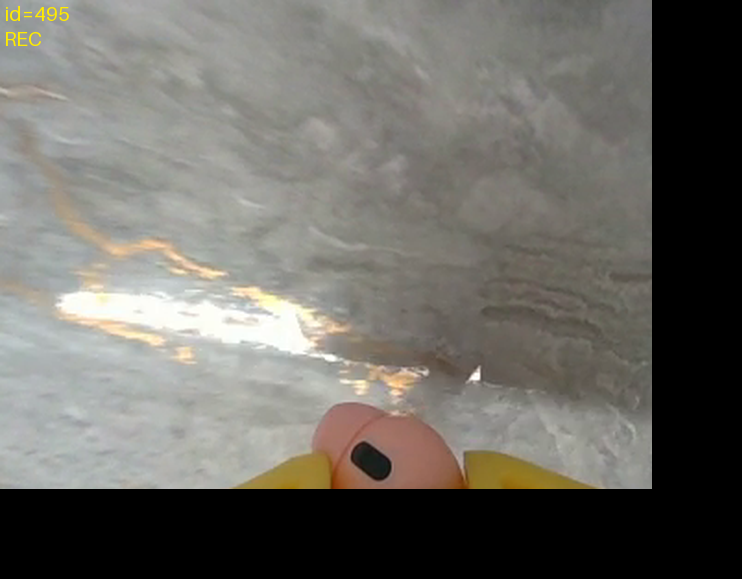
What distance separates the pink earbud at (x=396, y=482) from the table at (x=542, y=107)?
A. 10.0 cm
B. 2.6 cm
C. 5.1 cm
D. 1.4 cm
C. 5.1 cm

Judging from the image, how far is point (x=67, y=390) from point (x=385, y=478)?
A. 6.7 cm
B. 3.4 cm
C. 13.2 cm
A. 6.7 cm

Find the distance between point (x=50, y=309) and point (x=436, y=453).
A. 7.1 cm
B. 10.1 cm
A. 7.1 cm

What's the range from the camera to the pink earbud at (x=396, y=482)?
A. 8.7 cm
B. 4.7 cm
A. 8.7 cm

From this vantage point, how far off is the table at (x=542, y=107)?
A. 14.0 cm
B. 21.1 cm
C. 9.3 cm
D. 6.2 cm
C. 9.3 cm

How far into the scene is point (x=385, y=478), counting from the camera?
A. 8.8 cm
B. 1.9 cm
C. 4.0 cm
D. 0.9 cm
A. 8.8 cm

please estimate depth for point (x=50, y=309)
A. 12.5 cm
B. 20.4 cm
A. 12.5 cm

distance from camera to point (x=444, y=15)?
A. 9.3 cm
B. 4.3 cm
A. 9.3 cm

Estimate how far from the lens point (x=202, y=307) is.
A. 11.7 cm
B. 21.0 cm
A. 11.7 cm

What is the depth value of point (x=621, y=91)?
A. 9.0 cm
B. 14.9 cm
A. 9.0 cm

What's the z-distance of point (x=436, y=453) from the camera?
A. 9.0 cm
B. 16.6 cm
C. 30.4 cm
A. 9.0 cm

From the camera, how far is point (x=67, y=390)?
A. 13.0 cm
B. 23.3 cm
A. 13.0 cm

